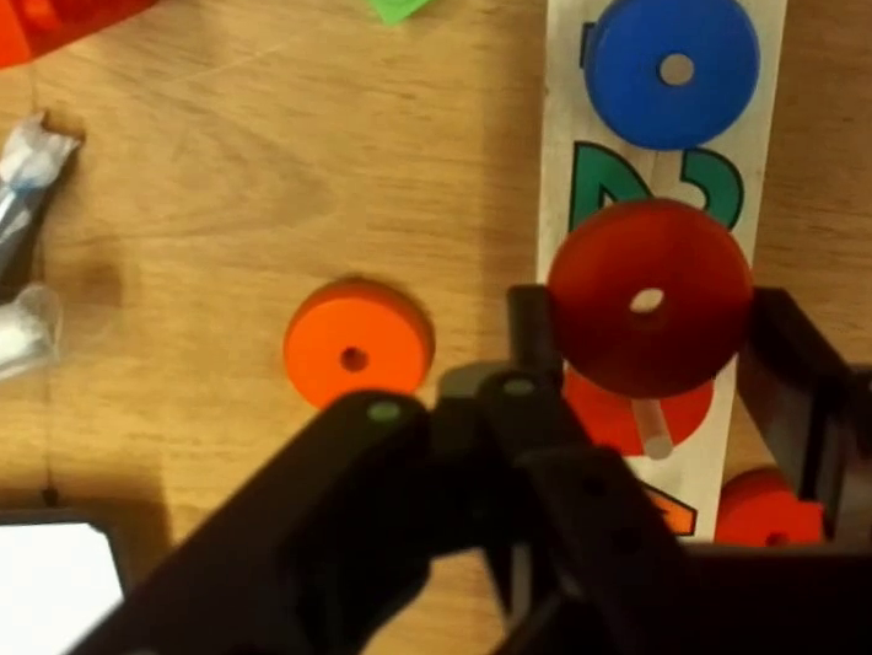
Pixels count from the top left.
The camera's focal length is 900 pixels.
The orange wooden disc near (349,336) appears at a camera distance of 23 cm.
